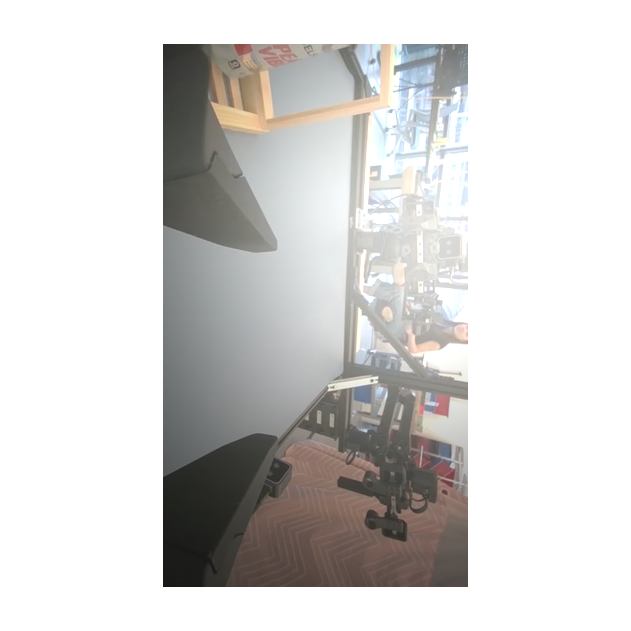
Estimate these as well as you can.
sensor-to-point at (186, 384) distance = 30.5 cm
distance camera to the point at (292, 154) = 44.5 cm
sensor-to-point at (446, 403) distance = 341.6 cm
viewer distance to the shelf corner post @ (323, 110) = 30.0 cm
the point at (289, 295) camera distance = 50.0 cm
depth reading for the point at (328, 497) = 216.4 cm
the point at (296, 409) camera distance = 59.0 cm
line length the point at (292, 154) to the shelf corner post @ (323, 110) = 15.6 cm
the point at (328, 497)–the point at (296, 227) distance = 231.4 cm
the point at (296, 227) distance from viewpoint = 48.7 cm
